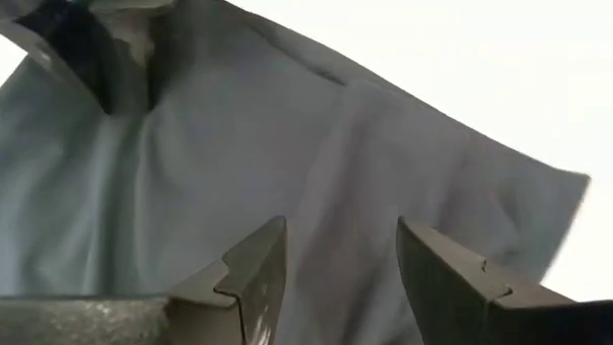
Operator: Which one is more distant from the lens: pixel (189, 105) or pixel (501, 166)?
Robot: pixel (189, 105)
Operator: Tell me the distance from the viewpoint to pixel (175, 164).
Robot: 178 millimetres
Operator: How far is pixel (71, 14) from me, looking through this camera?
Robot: 154 millimetres
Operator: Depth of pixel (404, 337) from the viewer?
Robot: 150 millimetres
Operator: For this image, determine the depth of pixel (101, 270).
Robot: 163 millimetres
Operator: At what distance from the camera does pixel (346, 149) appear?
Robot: 168 millimetres
